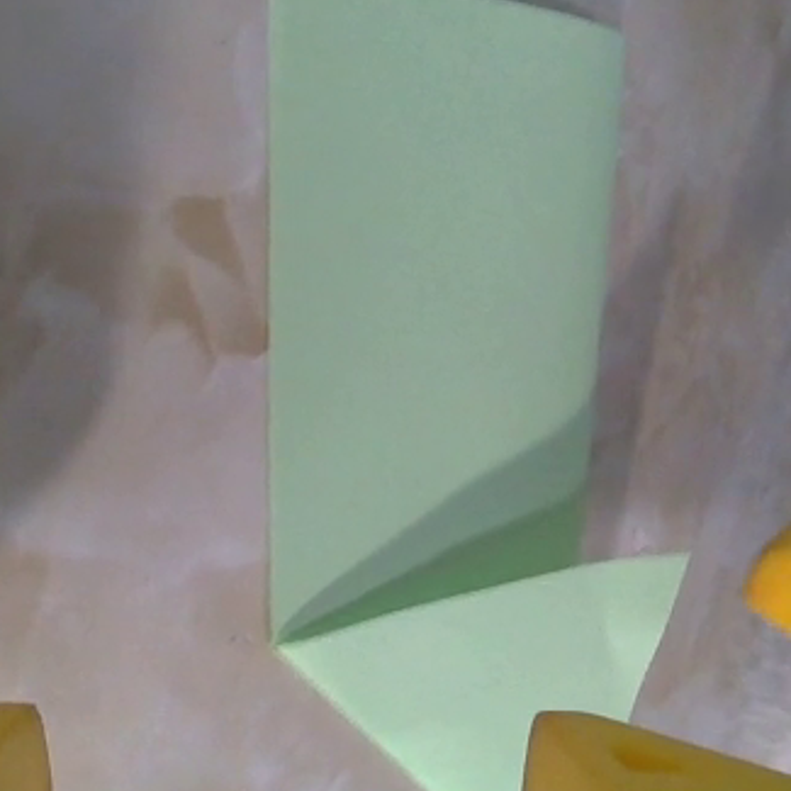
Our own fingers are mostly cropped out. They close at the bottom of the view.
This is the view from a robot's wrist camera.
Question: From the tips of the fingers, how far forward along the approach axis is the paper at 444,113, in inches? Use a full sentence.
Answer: Measured along the approach axis, the fingertips are short of the paper at 444,113 by 3.6 in.

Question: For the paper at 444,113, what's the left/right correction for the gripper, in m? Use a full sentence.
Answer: I need to move sideways to line up with the paper at 444,113, and the move is 0.025 m right.

